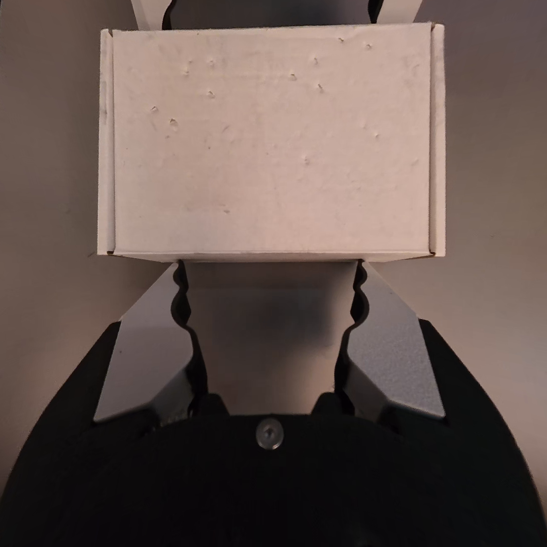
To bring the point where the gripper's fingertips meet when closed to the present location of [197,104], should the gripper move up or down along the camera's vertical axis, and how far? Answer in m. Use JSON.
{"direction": "up", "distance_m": 0.064}

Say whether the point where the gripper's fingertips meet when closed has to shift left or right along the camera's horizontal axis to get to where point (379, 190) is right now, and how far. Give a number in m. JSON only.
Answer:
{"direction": "right", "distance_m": 0.050}

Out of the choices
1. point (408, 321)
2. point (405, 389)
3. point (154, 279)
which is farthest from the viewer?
point (154, 279)

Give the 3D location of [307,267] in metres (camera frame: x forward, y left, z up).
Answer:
(0.157, -0.023, 0.004)

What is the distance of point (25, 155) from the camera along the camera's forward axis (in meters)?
0.161

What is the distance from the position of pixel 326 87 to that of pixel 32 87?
209 millimetres

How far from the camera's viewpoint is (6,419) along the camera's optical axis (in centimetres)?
15.5

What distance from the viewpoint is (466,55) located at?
0.160m

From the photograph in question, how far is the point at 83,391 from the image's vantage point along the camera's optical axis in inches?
2.45

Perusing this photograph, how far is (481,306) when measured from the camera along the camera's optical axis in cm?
15.4

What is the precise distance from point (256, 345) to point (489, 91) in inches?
9.36

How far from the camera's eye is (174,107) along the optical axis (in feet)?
0.345

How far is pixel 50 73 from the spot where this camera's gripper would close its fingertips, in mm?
204

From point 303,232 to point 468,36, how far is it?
0.652ft

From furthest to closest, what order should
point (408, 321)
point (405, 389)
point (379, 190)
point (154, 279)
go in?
1. point (154, 279)
2. point (379, 190)
3. point (408, 321)
4. point (405, 389)

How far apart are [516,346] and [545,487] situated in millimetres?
92

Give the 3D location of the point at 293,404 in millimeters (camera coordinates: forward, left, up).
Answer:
(154, -13, -88)

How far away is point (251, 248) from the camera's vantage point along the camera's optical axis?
0.105 metres

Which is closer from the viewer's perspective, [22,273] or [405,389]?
[405,389]

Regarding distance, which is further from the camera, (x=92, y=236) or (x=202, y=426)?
(x=92, y=236)

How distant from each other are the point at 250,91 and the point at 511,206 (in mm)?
183

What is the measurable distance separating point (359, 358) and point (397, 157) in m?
0.090

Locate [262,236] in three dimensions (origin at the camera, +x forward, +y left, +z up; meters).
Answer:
(0.105, 0.005, 0.017)

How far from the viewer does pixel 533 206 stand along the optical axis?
0.511 feet

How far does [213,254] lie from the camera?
107mm

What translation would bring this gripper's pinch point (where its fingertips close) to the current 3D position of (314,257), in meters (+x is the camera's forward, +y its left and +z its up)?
(-0.033, -0.023, -0.005)

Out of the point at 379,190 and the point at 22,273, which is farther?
the point at 22,273
